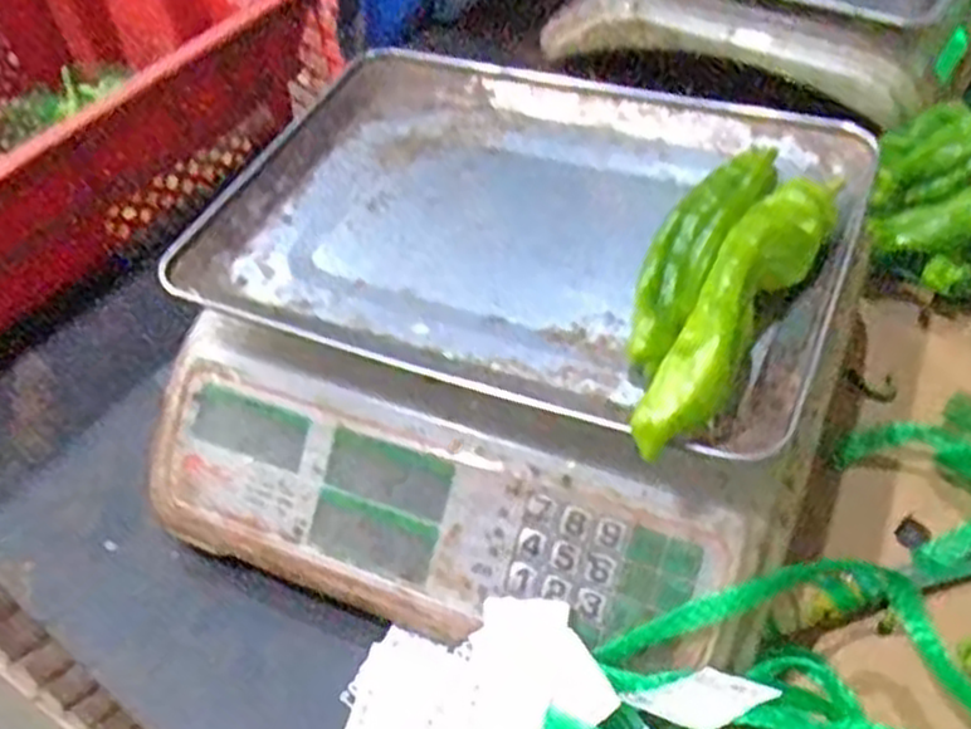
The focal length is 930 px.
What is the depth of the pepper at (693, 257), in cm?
46.4
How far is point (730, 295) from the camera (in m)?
0.403
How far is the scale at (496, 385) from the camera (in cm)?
51.2
